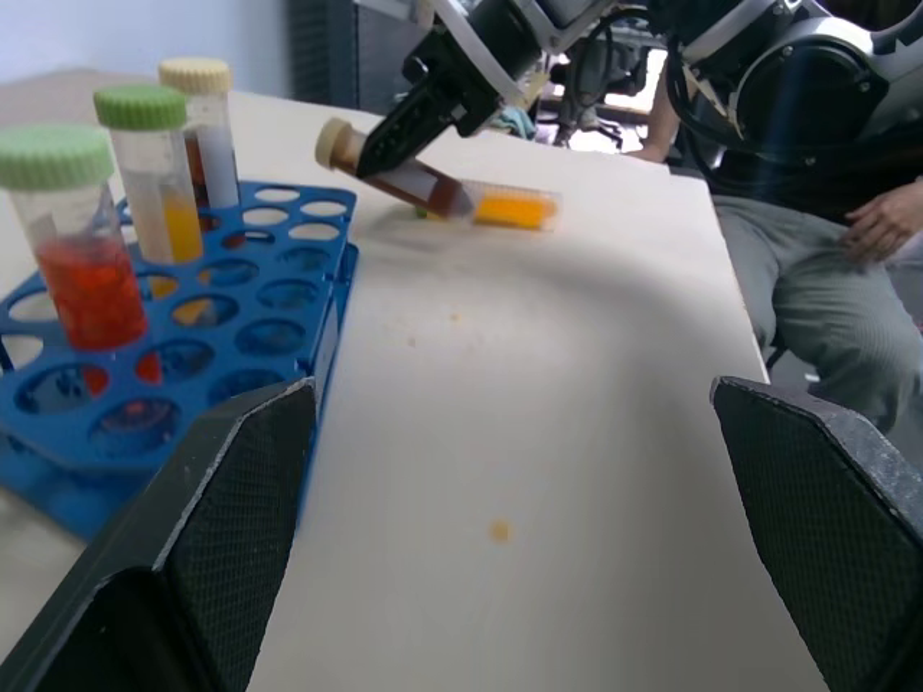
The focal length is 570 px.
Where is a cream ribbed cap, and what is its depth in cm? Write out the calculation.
Location: (193, 75)
Endpoints: (159, 76), (231, 76)
Span in the image = 231 - 159 = 72 px
True span ≈ 3.5 cm
Distance from the camera = focal length * true span / span in the image = 570 * 3.5 / 72 = 27.7 cm
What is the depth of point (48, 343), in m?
0.211
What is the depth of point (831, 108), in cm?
28.7
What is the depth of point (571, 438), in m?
0.260
